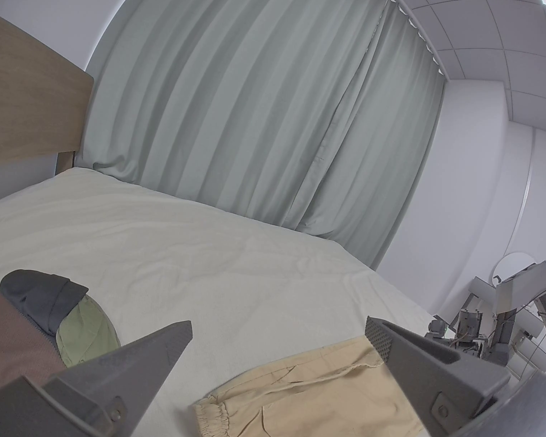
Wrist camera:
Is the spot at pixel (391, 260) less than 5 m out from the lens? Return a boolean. True
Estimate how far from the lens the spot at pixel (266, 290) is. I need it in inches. The depth is 20 in.
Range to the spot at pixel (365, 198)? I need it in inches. Roughly 62 in.
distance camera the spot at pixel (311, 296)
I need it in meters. Depth: 0.56 m.
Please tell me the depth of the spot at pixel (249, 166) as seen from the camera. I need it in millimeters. Around 1151 mm.
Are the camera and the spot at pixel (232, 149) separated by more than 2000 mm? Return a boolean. False
